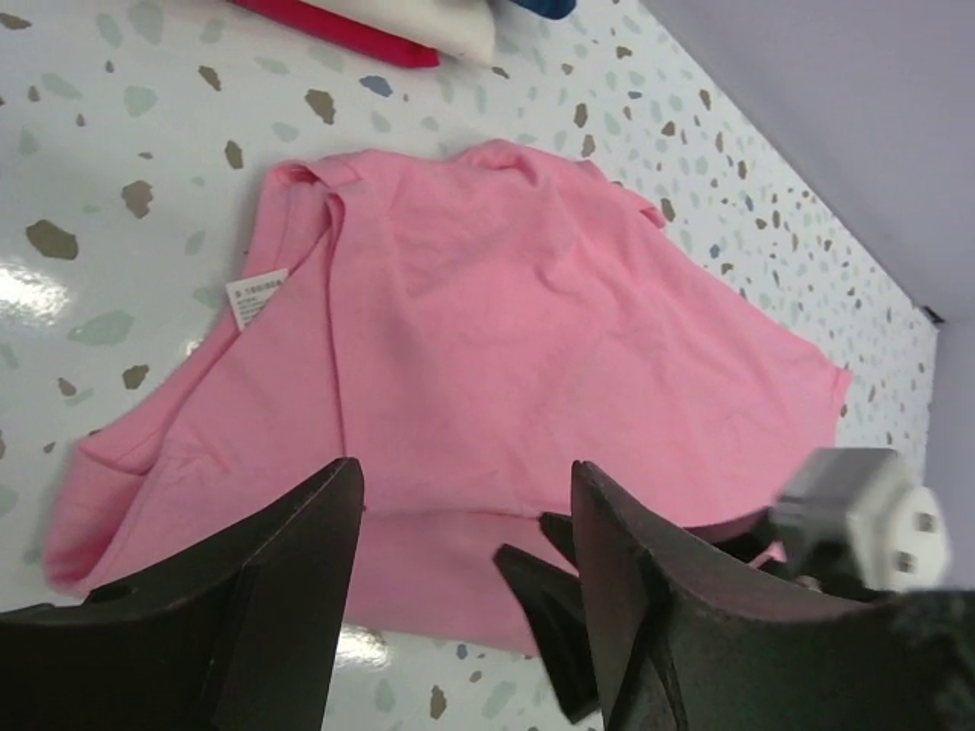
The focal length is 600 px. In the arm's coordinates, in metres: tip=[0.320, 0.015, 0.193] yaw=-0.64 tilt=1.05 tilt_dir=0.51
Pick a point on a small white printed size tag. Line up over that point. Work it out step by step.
Small white printed size tag: at (249, 293)
Spot straight below the gripper: (264, 440)
Error right in the image ~ -0.013 m
Error up in the image ~ 0.070 m
Image right, in the arm's axes = (cos(yaw), sin(yaw)) = (cos(-0.64), sin(-0.64)) = (0.802, -0.597)
Image up, in the arm's axes = (-sin(yaw), cos(yaw)) = (0.597, 0.802)
Move = error right * image right + error up * image up = -0.013 * (0.802, -0.597) + 0.070 * (0.597, 0.802) = (0.031, 0.064) m
Target = tip + move = (0.320, 0.015) + (0.031, 0.064) = (0.351, 0.079) m
Length of the move = sqrt(0.031**2 + 0.064**2) = 0.071 m
Lined up before the move (within 0.02 m)? 0.071 >= 0.02, so no
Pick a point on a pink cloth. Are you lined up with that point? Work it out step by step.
Pink cloth: at (489, 319)
Spot straight below the gripper: (264, 440)
Error right in the image ~ 0.138 m
Error up in the image ~ 0.074 m
Image right, in the arm's axes = (cos(yaw), sin(yaw)) = (cos(-0.64), sin(-0.64)) = (0.802, -0.597)
Image up, in the arm's axes = (-sin(yaw), cos(yaw)) = (0.597, 0.802)
Move = error right * image right + error up * image up = 0.138 * (0.802, -0.597) + 0.074 * (0.597, 0.802) = (0.155, -0.023) m
Target = tip + move = (0.320, 0.015) + (0.155, -0.023) = (0.475, -0.008) m
Length of the move = sqrt(0.155**2 + (-0.023)**2) = 0.157 m
Lined up (within 0.02 m)? 0.157 >= 0.02, so no
